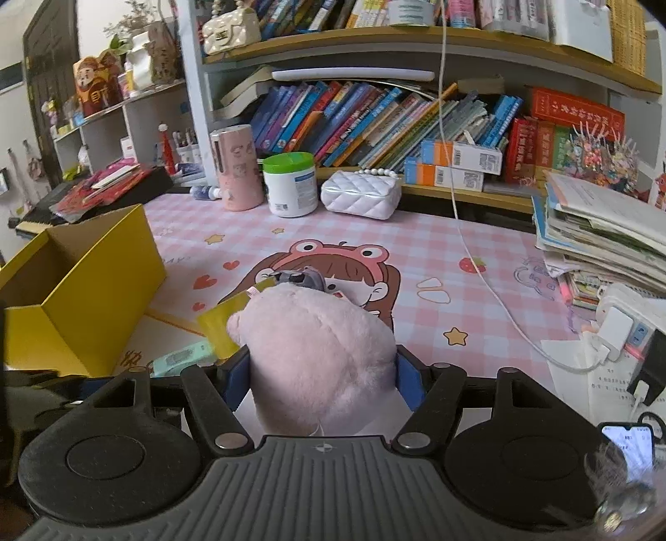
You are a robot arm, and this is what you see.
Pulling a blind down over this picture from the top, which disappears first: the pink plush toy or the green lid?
The green lid.
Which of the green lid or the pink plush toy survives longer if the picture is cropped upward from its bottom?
The green lid.
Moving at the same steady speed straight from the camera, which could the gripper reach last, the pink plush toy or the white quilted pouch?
The white quilted pouch.
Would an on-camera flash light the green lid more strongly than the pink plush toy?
No.
